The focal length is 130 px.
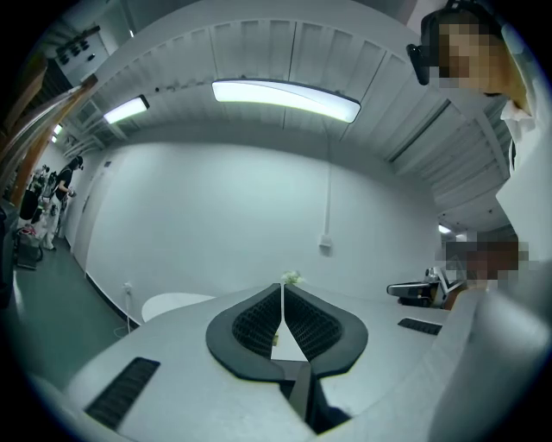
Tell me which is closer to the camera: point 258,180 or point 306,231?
point 306,231

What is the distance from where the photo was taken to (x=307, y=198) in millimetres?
1142

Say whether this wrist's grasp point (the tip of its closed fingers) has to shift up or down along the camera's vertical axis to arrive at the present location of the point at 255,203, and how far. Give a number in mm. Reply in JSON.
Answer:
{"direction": "up", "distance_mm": 204}

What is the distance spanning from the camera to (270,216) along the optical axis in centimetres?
107.6

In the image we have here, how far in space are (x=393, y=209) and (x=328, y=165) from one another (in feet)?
2.933

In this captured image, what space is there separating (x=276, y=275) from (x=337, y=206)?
805 mm

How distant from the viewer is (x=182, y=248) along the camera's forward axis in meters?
0.953

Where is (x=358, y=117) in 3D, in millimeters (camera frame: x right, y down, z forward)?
(836, -1094, 1041)

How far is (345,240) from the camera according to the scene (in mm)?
1057

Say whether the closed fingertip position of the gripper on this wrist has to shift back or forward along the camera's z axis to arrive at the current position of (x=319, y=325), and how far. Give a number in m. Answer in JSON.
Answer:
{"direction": "back", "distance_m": 0.046}

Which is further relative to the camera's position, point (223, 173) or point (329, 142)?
point (329, 142)

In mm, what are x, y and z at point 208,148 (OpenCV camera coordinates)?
(-791, -802, 1240)

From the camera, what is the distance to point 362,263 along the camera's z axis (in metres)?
1.008

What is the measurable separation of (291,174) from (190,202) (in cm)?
98.3

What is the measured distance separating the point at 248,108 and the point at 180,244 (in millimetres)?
1593

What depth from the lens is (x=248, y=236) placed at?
1.022m

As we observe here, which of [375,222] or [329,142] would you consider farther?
[329,142]

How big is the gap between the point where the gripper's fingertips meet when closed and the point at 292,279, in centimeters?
73.5

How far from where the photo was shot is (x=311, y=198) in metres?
1.142

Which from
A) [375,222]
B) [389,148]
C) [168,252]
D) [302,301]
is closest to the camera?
[302,301]

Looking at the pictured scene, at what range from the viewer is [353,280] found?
0.964 metres

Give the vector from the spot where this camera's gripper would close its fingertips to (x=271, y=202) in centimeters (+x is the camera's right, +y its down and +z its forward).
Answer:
(-7.8, -21.2, 100.0)

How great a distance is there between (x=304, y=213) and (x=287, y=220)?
16.3 cm

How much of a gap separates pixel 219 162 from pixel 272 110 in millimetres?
829

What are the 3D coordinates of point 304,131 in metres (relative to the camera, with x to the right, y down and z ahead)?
(0.297, -1.080, 1.384)

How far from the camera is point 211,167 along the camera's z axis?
3.856ft

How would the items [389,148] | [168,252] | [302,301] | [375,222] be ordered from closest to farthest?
[302,301], [168,252], [375,222], [389,148]
